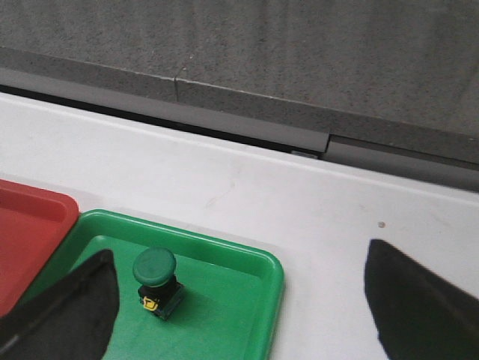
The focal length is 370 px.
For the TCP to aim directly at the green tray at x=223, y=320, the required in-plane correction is 0.7 inches left and 8.0 inches down.
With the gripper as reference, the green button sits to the left.
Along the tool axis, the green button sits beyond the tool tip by 7.2 inches.
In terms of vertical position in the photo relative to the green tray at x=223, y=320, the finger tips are further up.
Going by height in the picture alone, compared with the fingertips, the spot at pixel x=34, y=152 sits higher.
